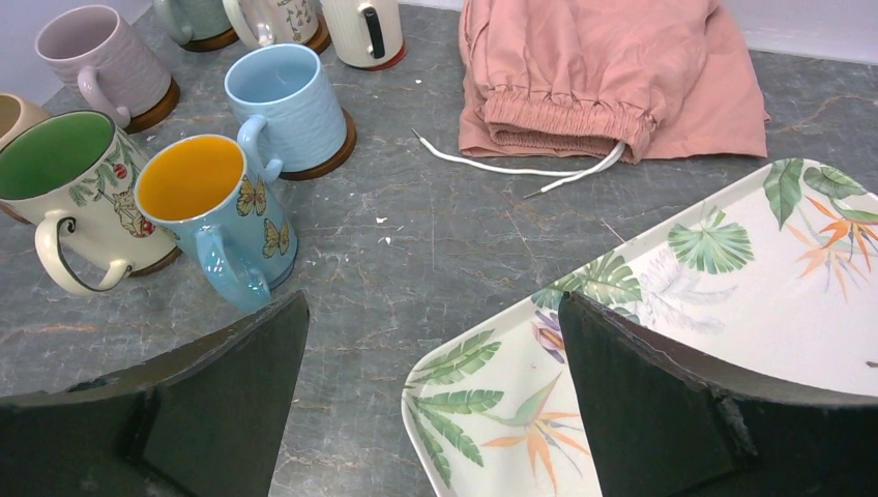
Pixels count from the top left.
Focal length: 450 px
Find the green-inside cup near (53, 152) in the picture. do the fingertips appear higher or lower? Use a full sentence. The fingertips are lower in the picture.
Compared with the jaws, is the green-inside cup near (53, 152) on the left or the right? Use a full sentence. Horizontally, the green-inside cup near (53, 152) is offset from the gripper to the left.
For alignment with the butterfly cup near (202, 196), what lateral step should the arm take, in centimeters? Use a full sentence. To be in line with the butterfly cup near (202, 196), the fingertips should slide 19.9 cm to the left.
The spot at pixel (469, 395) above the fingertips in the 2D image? No.
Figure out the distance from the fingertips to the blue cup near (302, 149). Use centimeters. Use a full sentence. Measured at the fingertips, my distance to the blue cup near (302, 149) is 33.4 cm.
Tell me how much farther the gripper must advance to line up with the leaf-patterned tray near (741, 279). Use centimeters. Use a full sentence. For the fingertips to be even with the leaf-patterned tray near (741, 279), the arm must advance 13.3 cm.
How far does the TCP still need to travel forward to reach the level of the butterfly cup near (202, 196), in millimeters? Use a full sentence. To be level with the butterfly cup near (202, 196), the gripper must still advance 195 mm.
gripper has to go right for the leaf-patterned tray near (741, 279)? Yes
